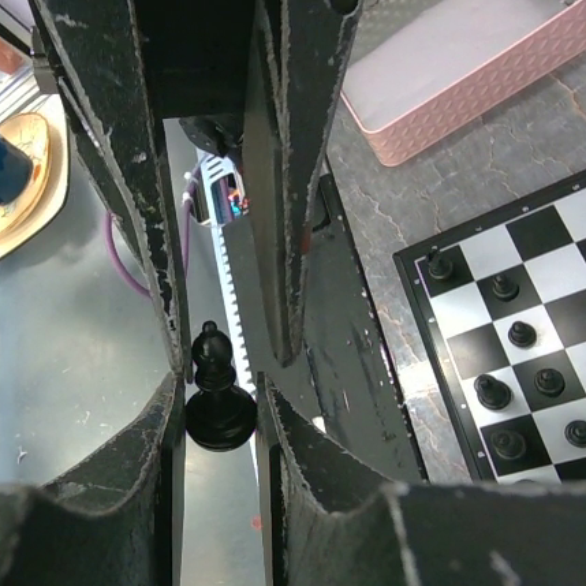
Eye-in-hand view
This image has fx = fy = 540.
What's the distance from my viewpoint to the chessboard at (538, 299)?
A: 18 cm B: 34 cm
B: 34 cm
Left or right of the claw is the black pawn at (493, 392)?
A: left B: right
B: right
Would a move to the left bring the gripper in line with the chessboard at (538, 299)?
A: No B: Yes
A: No
